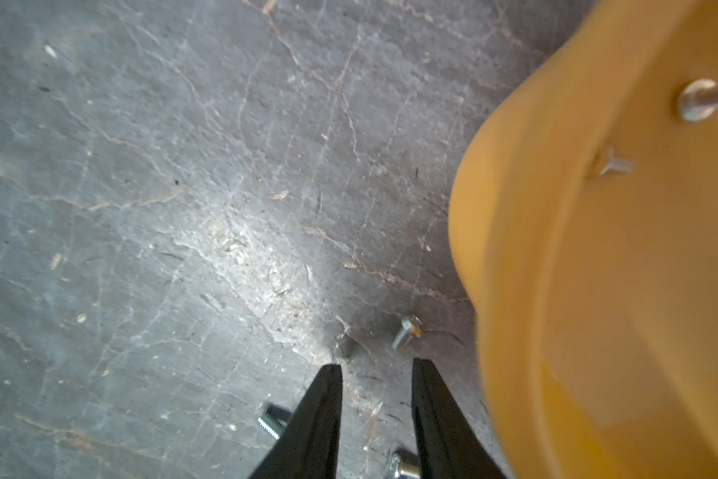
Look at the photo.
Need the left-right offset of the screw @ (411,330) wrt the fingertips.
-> right 1.2 cm
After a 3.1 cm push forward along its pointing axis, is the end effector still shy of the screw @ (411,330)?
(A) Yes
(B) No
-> (B) No
